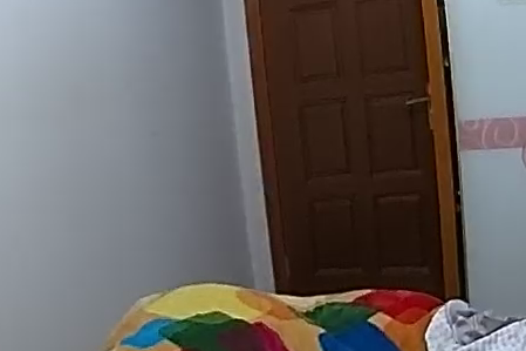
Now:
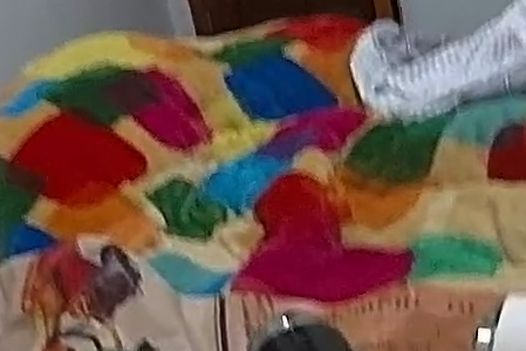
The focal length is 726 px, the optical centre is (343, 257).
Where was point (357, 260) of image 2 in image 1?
out of view
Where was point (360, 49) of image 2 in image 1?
[434, 324]
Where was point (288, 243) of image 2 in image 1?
out of view
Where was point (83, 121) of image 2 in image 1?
out of view
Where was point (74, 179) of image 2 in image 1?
out of view
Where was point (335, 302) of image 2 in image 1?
out of view
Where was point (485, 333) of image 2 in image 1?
out of view
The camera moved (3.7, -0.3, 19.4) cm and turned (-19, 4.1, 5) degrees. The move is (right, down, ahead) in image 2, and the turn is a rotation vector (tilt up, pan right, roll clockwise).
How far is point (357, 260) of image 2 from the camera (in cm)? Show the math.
In image 1: out of view, so can't triangulate
Depth ≈ 70.6 cm
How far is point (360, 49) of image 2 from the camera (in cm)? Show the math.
In image 1: (434, 324)
Lens distortion: too large to triangulate
Depth ≈ 110.0 cm
